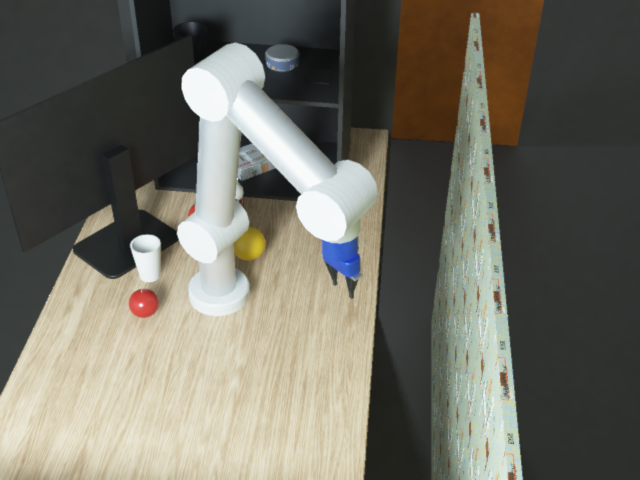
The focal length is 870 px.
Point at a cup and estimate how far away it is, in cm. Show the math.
Location: (147, 257)
Edge pixels: (145, 235), (145, 280)
Size in the image = 280 - 235 = 45 px
Actual size ≈ 10.4 cm
Distance = focal length · actual size / size in the image = 870 · 10.4 / 45 = 201.1 cm
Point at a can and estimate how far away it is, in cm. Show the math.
Location: (282, 57)
Edge pixels: (266, 58), (298, 58)
Size in the image = 298 - 266 = 32 px
Actual size ≈ 8.0 cm
Distance = focal length · actual size / size in the image = 870 · 8.0 / 32 = 217.5 cm
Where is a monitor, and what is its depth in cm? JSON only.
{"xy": [101, 155], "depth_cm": 193.4}
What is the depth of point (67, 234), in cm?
337.1
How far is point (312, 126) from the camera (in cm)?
243.5
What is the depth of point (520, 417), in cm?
271.0
